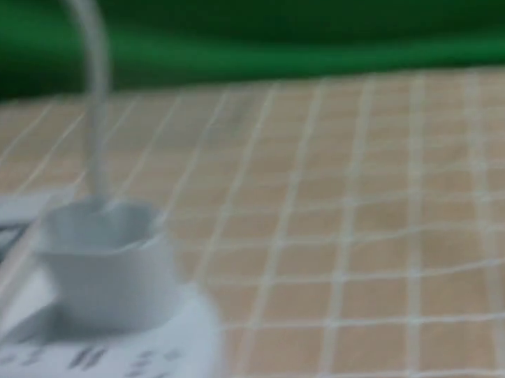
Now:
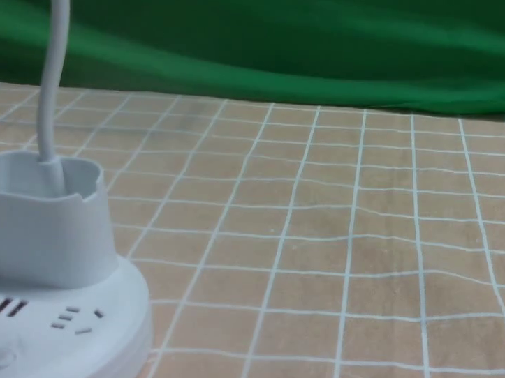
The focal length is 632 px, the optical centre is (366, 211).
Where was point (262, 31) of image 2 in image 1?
[299, 11]
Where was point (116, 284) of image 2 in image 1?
[184, 321]
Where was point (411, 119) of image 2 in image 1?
[469, 77]
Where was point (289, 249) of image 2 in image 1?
[352, 251]
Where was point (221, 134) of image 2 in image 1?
[272, 128]
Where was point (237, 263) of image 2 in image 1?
[300, 273]
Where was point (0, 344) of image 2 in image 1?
out of view
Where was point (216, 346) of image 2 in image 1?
[288, 370]
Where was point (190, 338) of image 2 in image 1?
[263, 363]
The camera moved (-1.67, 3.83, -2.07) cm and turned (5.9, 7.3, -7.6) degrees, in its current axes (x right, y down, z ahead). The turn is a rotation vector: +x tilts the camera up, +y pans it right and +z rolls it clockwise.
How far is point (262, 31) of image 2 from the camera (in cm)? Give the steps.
Match in image 1: (299, 11)
Lens distortion: small
Without the rotation = (299, 11) rotated by (-5.9, -7.3, 7.6) degrees = (242, 65)
Disparity in y = 65 − 31 = 34 px
Pixels from centre = 65 − 211 = -146 px
Depth = (focal length × move down − pixels from centre × move ahead) ÷ disparity = (632 × 3.83 − (-146) × (-2.07)) ÷ 34 = (2420.56 − 302.22) ÷ 34 = 2118.34 ÷ 34 = 62.3 cm
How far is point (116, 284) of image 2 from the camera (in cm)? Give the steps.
Match in image 1: (184, 321)
Lens distortion: small
Without the rotation = (184, 321) rotated by (-5.9, -7.3, 7.6) degrees = (69, 364)
Disparity in y = 364 − 284 = 80 px
Pixels from centre = 364 − 211 = 153 px
Depth = (focal length × move down − pixels from centre × move ahead) ÷ disparity = (632 × 3.83 − 153 × (-2.07)) ÷ 80 = (2420.56 − (-316.71)) ÷ 80 = 2737.27 ÷ 80 = 34.2 cm
